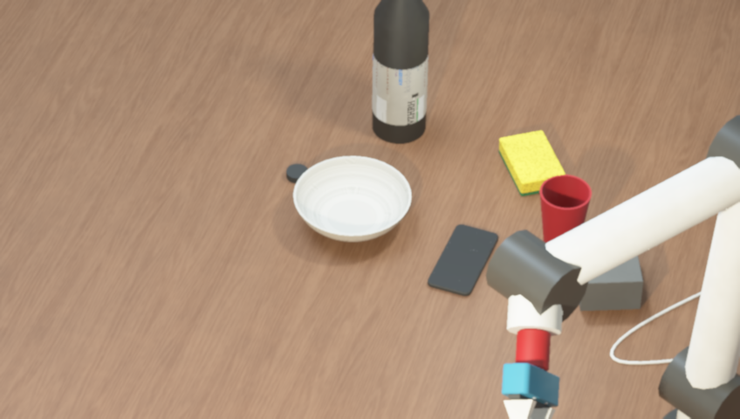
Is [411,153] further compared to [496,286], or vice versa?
[411,153]

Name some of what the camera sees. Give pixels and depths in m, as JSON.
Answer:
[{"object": "bowl", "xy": [352, 198], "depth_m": 4.007}, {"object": "cup", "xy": [563, 205], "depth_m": 3.933}]

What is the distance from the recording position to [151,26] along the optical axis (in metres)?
4.328

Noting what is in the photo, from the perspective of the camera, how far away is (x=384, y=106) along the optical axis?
406.8cm

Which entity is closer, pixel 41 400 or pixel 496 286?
pixel 496 286

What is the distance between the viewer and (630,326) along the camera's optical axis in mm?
3811

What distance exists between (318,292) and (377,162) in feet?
0.869

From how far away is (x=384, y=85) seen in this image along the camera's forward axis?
158.98 inches

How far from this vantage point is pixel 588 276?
328.0 cm

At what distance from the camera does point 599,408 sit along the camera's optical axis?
12.097 ft

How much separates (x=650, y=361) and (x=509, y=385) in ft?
1.890

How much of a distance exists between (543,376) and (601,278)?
0.571 m

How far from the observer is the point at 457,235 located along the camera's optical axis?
12.935 ft

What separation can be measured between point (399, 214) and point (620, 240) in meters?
0.741

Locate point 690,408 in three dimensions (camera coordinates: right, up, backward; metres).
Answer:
(0.444, -0.276, -3.517)

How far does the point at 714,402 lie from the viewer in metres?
3.490

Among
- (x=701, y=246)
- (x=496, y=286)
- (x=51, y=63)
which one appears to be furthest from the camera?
(x=51, y=63)

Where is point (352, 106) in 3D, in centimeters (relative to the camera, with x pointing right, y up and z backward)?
(-2.8, 17.0, -418.0)
